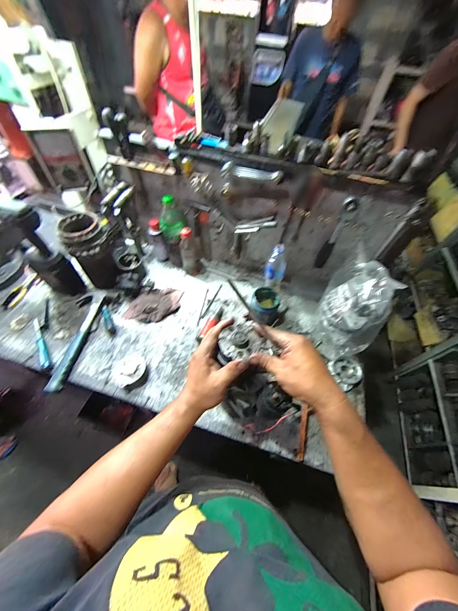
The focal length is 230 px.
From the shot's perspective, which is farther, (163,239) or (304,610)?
(163,239)

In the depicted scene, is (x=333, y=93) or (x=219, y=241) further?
(x=333, y=93)

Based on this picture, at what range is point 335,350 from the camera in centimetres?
72.1

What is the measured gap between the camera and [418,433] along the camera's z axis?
1295 millimetres

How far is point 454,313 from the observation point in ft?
4.071

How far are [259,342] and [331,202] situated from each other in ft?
1.522

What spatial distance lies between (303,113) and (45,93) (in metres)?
1.544

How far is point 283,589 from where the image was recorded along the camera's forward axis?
8.48 inches

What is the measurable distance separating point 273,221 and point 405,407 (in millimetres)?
1486

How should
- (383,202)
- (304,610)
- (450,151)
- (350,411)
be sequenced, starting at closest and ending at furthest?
(304,610) → (350,411) → (383,202) → (450,151)

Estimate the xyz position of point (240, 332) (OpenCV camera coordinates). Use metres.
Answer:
(0.020, 0.046, 0.400)

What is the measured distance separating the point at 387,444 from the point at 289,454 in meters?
1.356

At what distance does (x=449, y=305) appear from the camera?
127.9 cm

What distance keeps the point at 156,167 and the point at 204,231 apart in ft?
0.798

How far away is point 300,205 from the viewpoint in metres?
0.649

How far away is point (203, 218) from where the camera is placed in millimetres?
786

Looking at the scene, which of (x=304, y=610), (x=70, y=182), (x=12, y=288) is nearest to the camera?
(x=304, y=610)

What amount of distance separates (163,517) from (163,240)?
2.556ft

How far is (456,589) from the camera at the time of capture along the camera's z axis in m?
0.258

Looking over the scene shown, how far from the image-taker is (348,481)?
12.08 inches

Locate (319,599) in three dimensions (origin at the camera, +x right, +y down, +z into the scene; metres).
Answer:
(0.083, 0.271, 0.212)

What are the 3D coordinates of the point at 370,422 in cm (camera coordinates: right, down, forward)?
(101.9, 84.3, 166.3)
